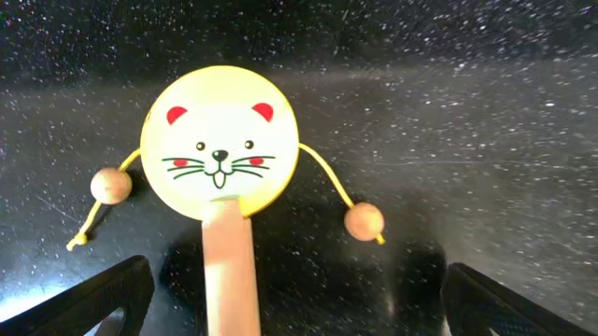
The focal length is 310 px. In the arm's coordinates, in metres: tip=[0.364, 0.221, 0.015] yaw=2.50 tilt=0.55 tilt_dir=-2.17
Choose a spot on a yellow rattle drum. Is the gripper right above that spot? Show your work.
Yellow rattle drum: at (221, 148)
Spot straight below the gripper: (298, 260)
Error right in the picture ≈ -0.023 m
Error up in the picture ≈ 0.036 m
Picture right, in the arm's axes = (cos(yaw), sin(yaw)) = (cos(2.50), sin(2.50)) = (-0.801, 0.598)
Picture up, in the arm's axes = (-sin(yaw), cos(yaw)) = (-0.598, -0.801)
Move = error right × picture right + error up × picture up = -0.023 × (-0.801, 0.598) + 0.036 × (-0.598, -0.801) = (-0.003, -0.043) m
Target = tip + move = (0.364, 0.221) + (-0.003, -0.043) = (0.361, 0.178) m
Length of the move = √((-0.003)² + (-0.043)²) = 0.043 m
Lined up (within 0.02 m)? 0.043 ≥ 0.02, so no
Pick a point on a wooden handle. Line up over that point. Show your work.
Wooden handle: at (230, 271)
Spot straight below the gripper: (298, 260)
Error right in the picture ≈ -0.018 m
Error up in the picture ≈ 0.001 m
Picture right, in the arm's axes = (cos(yaw), sin(yaw)) = (cos(2.50), sin(2.50)) = (-0.801, 0.598)
Picture up, in the arm's axes = (-sin(yaw), cos(yaw)) = (-0.598, -0.801)
Move = error right × picture right + error up × picture up = -0.018 × (-0.801, 0.598) + 0.001 × (-0.598, -0.801) = (0.014, -0.012) m
Target = tip + move = (0.364, 0.221) + (0.014, -0.012) = (0.378, 0.209) m
Length of the move = √(0.014² + (-0.012)²) = 0.018 m
Lined up already (within 0.02 m)? 0.018 < 0.02, so yes
